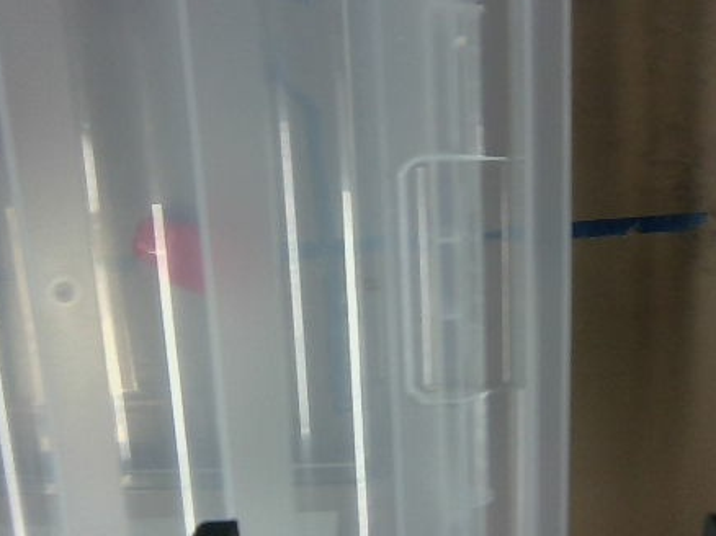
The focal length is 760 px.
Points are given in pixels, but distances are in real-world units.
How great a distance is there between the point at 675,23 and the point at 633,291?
0.15 metres

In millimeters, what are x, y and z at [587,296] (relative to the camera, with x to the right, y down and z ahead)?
(135, 17, 436)

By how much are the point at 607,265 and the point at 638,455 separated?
122mm

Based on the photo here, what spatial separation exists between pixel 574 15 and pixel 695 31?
0.223 feet

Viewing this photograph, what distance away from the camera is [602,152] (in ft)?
1.37

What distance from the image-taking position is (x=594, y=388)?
1.466 feet

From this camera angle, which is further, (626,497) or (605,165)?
(626,497)

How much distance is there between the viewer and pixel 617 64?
0.41 metres

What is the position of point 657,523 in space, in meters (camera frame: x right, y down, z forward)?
(0.188, 0.161, 0.464)

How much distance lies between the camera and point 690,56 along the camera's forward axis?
1.326 ft

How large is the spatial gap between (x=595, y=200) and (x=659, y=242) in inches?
1.81

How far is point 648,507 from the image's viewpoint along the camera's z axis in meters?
0.46

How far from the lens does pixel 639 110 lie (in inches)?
16.20

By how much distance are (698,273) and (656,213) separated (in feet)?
0.15

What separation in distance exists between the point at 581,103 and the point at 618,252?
0.09 meters

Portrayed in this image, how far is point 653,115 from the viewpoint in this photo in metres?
0.41

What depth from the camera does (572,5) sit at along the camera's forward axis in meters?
0.40

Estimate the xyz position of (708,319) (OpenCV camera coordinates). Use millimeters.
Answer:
(208, 31, 435)

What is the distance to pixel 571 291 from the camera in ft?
1.43
